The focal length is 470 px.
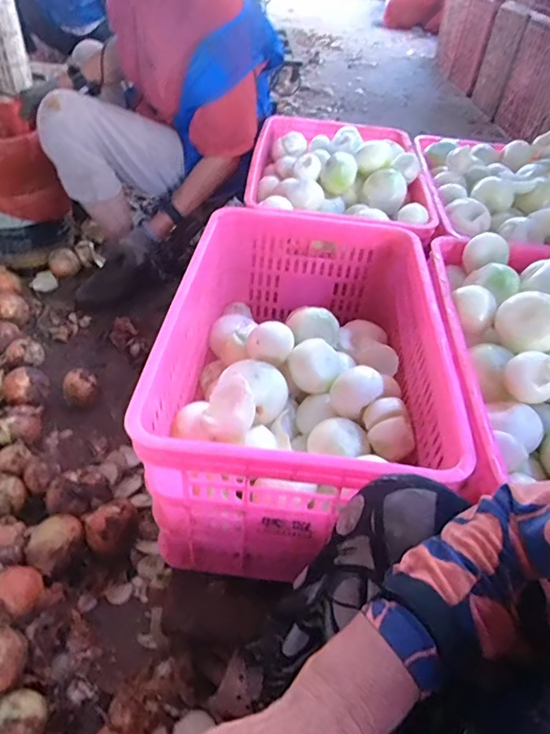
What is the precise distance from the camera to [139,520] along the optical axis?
77.0 cm

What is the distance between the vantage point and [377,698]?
0.257 meters

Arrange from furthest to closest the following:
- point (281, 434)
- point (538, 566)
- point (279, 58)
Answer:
point (279, 58)
point (281, 434)
point (538, 566)

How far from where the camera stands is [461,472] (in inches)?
18.28

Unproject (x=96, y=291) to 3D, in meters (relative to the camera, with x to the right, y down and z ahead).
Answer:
(-0.435, -0.183, 1.144)

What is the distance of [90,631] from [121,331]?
674 millimetres

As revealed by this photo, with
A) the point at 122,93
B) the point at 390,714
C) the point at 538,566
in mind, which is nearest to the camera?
the point at 390,714

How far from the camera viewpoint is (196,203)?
119.3 cm

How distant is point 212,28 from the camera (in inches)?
36.28

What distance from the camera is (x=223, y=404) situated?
0.596 m

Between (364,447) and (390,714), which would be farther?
(364,447)

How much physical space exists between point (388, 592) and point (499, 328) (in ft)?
1.514

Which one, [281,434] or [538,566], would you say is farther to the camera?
[281,434]

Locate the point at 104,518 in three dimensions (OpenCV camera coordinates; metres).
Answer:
(-0.266, 0.237, 0.734)

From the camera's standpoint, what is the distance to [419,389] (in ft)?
2.125

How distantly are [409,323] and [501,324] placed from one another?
149 mm

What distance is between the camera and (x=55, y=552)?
0.701 meters

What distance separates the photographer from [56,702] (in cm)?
62.7

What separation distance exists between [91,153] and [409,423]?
2.806 ft

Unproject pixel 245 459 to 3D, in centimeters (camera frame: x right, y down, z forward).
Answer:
(-2.9, 9.1, 46.3)

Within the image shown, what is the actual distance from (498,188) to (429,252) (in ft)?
1.070

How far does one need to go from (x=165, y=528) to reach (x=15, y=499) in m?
0.352

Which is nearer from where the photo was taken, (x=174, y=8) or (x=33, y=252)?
(x=174, y=8)
